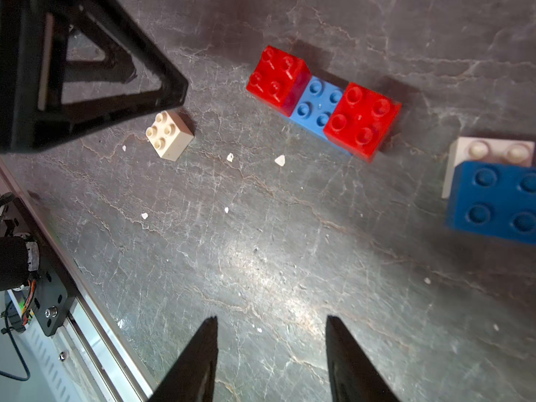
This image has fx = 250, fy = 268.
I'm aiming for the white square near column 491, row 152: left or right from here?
Right
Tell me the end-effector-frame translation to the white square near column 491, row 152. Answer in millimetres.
Right by 117 millimetres, then up by 47 millimetres, then forward by 65 millimetres
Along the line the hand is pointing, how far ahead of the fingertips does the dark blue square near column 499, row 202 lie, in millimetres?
Approx. 39 millimetres
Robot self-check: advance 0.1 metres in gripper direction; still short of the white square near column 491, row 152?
No
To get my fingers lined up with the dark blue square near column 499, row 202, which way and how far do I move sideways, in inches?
Right by 4.2 inches
